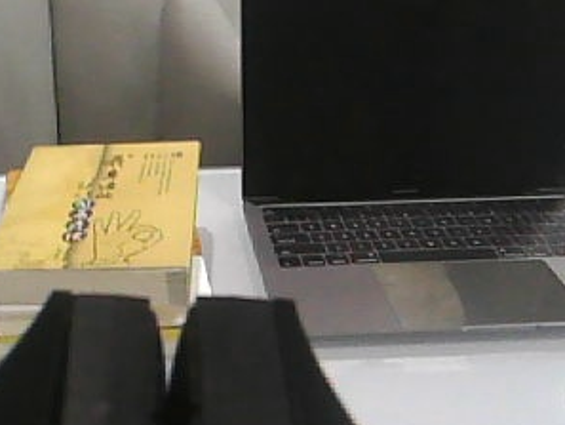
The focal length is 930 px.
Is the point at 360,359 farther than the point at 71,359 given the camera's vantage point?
Yes

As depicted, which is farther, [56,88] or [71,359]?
[56,88]

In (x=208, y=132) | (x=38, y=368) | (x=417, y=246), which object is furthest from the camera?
(x=208, y=132)

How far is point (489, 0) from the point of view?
2.678 ft

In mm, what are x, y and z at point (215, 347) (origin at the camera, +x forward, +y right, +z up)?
(103, -7, -15)

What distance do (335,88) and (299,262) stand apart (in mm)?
166

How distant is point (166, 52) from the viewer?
3.690 feet

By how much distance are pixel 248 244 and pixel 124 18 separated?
0.463m

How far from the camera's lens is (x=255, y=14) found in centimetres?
78.2

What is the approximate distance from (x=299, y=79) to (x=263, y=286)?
7.80 inches

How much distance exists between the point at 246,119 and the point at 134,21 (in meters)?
0.378

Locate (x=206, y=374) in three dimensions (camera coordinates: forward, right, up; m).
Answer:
(0.097, -0.008, -0.017)

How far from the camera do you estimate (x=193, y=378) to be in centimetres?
9.6

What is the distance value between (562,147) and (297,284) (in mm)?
306

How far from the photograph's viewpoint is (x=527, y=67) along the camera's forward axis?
84.1 cm

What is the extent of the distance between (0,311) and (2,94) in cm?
55.8

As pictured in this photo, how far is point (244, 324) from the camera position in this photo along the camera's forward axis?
0.108 metres

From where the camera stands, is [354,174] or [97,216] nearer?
[97,216]

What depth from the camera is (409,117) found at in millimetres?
834

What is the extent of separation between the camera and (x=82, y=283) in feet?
2.000

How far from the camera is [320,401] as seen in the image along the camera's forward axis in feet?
0.315

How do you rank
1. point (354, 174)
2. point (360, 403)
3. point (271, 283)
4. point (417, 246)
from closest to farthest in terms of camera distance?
point (360, 403), point (271, 283), point (417, 246), point (354, 174)

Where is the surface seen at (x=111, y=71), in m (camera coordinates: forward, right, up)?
(1.139, -0.212, 0.175)
